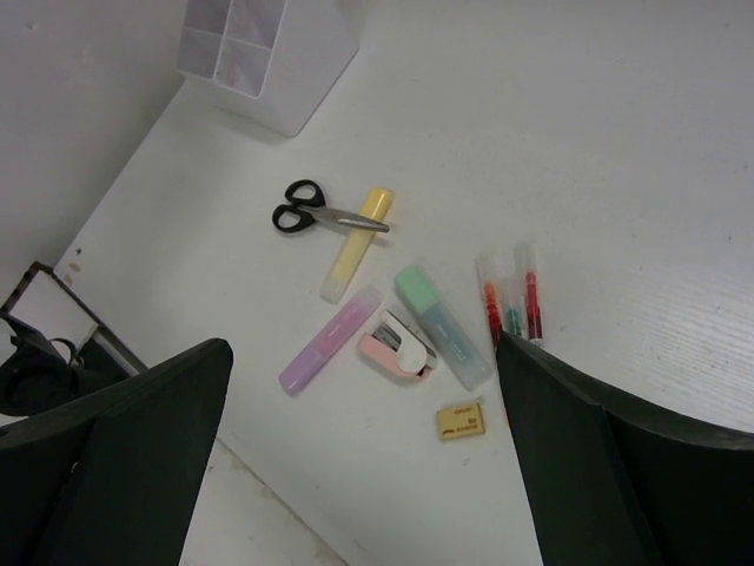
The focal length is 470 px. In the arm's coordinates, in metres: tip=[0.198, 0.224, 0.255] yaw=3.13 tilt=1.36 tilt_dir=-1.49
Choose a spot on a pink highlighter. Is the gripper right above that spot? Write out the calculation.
Pink highlighter: at (312, 359)
Where the gripper would land: (504, 443)
Gap right in the picture ~ -0.158 m
Gap up in the picture ~ 0.081 m
Picture right, in the arm's axes = (cos(yaw), sin(yaw)) = (cos(3.13), sin(3.13)) = (-1.000, 0.012)
Picture up, in the arm's axes = (-sin(yaw), cos(yaw)) = (-0.012, -1.000)
Move = gap right * picture right + gap up * picture up = -0.158 * (-1.000, 0.012) + 0.081 * (-0.012, -1.000) = (0.157, -0.083) m
Target = tip + move = (0.198, 0.224) + (0.157, -0.083) = (0.355, 0.141) m
Length of the move = sqrt(0.157**2 + (-0.083)**2) = 0.178 m
Lined up (within 0.02 m)? 0.178 >= 0.02, so no
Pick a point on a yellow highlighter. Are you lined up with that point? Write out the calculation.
Yellow highlighter: at (378, 203)
Where the gripper would land: (504, 443)
Gap right in the picture ~ -0.087 m
Gap up in the picture ~ 0.223 m
Picture right, in the arm's axes = (cos(yaw), sin(yaw)) = (cos(3.13), sin(3.13)) = (-1.000, 0.012)
Picture up, in the arm's axes = (-sin(yaw), cos(yaw)) = (-0.012, -1.000)
Move = gap right * picture right + gap up * picture up = -0.087 * (-1.000, 0.012) + 0.223 * (-0.012, -1.000) = (0.084, -0.224) m
Target = tip + move = (0.198, 0.224) + (0.084, -0.224) = (0.282, 0.000) m
Length of the move = sqrt(0.084**2 + (-0.224)**2) = 0.239 m
Lined up (within 0.02 m)? 0.239 >= 0.02, so no
